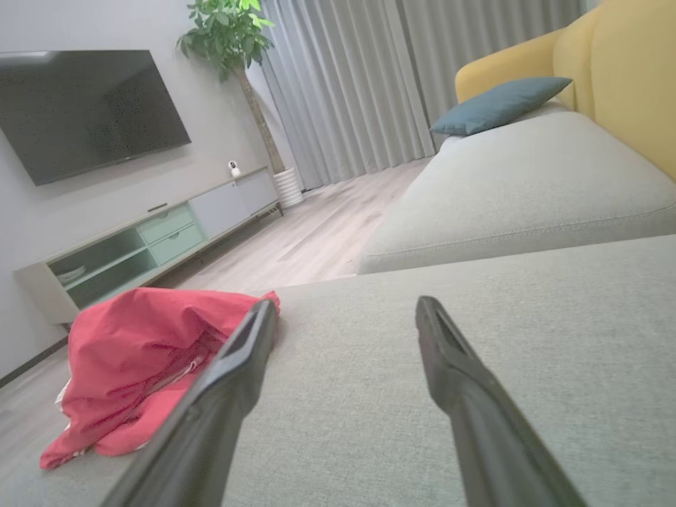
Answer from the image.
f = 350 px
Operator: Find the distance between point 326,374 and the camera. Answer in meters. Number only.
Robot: 0.305
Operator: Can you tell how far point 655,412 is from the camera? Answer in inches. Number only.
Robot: 6.8
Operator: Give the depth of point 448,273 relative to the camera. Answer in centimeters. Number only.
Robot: 41.8
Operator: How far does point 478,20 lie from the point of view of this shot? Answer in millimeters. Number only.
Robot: 3070
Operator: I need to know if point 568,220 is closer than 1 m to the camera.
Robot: Yes.
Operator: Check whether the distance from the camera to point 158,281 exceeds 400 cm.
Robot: No.
